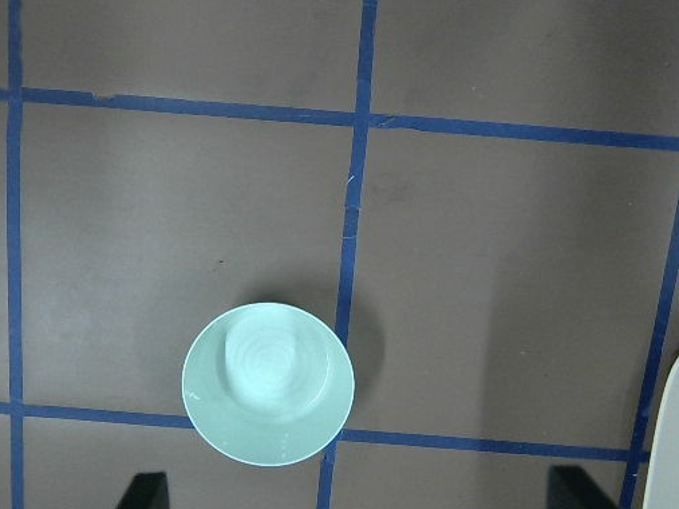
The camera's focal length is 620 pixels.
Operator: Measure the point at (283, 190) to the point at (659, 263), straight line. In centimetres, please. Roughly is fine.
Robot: 28 cm
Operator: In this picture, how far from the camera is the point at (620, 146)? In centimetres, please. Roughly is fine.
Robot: 45 cm
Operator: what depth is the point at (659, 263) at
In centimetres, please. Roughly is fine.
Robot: 46 cm
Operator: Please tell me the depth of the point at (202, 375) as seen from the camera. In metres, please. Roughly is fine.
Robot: 0.45 m
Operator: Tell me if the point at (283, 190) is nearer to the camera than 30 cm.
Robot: No
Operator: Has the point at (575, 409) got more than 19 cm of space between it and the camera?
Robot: Yes
